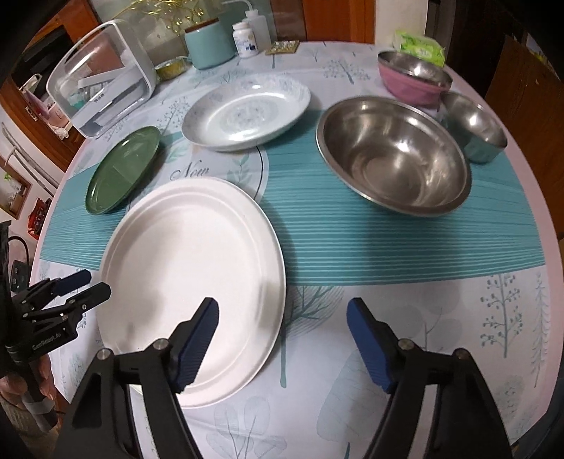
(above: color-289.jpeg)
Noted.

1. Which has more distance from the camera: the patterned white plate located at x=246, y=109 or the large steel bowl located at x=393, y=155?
The patterned white plate.
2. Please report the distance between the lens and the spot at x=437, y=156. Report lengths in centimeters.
16.8 cm.
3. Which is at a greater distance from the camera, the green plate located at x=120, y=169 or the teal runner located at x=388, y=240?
The green plate.
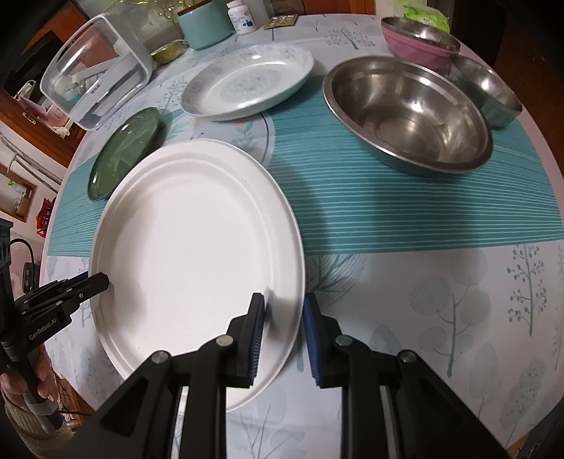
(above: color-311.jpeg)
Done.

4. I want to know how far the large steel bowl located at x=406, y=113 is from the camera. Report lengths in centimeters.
16.3 cm.
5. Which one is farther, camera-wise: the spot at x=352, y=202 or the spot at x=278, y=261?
The spot at x=352, y=202.
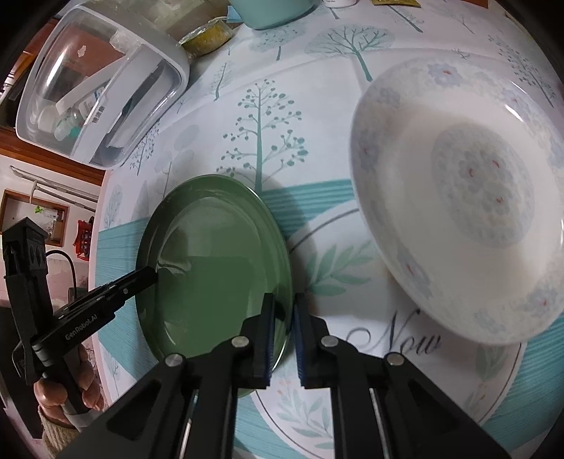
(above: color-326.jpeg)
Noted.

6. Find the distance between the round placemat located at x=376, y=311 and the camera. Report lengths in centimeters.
10.9 cm.
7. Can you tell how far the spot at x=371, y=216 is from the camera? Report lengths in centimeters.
9.3 cm.
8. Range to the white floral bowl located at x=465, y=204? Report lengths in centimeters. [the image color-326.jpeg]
9.2 cm.
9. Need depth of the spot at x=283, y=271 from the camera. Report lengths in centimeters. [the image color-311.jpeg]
12.3 cm.
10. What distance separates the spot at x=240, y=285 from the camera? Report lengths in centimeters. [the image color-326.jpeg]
14.3 cm.
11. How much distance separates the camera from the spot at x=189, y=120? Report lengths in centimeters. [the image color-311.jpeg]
23.8 cm.
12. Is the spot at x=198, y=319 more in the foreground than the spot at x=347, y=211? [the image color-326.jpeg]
No.
